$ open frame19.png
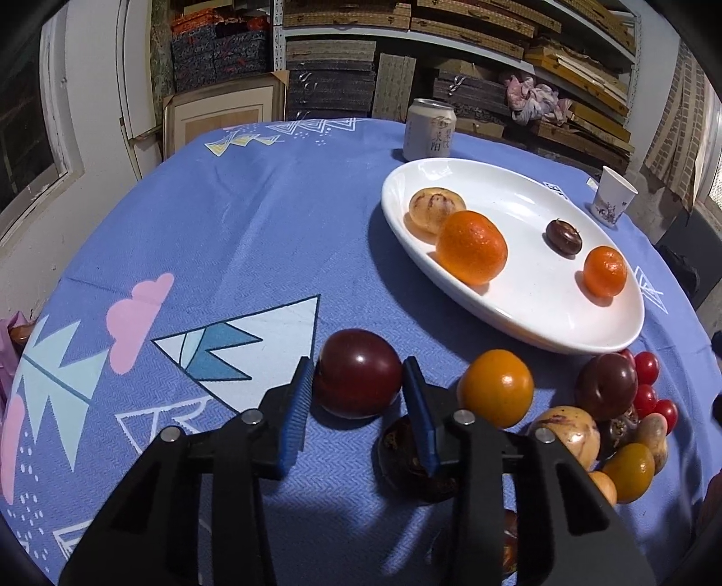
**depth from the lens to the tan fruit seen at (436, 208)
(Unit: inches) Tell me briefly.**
The depth is 7.2 in.

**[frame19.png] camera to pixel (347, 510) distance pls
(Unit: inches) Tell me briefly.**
I'd estimate 3.7 in.

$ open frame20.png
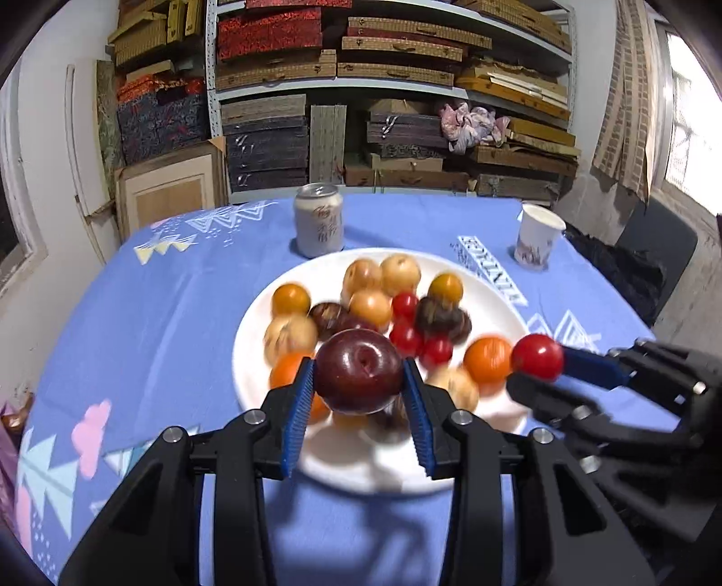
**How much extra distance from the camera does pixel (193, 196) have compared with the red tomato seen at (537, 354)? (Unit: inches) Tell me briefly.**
36.4 in more distance.

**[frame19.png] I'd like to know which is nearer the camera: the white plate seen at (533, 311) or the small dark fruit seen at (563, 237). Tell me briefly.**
The white plate.

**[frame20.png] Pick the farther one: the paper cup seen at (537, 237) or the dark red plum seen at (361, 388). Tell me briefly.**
The paper cup is deeper.

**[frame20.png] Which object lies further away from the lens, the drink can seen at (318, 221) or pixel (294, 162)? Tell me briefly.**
Looks like pixel (294, 162).

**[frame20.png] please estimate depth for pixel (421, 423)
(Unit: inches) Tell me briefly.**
I'd estimate 3.2 in.

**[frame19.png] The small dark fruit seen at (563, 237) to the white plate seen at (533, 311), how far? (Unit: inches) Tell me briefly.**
They're about 4.3 in apart.

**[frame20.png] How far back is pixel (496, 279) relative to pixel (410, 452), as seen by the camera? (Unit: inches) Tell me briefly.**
The gap is 6.7 in.

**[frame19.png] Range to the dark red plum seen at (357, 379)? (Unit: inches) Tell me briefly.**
4.1 in or so.

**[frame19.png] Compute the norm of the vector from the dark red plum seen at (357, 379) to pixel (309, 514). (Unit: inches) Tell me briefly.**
I get 2.6 in.

